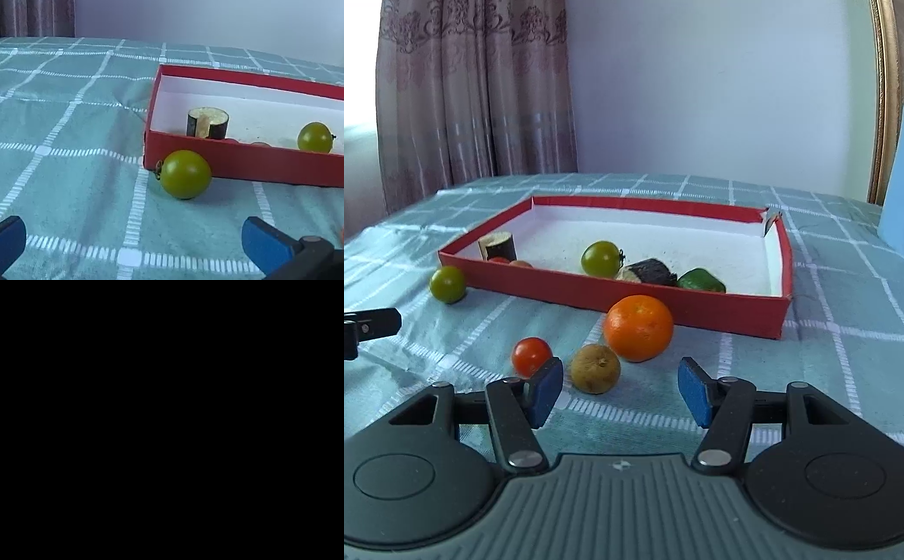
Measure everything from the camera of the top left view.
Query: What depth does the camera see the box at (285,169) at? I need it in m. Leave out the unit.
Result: 0.251
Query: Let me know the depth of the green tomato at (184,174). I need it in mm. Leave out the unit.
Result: 219
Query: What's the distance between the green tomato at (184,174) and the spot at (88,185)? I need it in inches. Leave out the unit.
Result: 2.7
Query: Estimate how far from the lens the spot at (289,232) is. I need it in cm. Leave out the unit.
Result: 20.9
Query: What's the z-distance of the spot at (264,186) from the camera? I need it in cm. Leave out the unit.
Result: 25.4
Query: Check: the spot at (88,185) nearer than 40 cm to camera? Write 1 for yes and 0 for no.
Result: 1
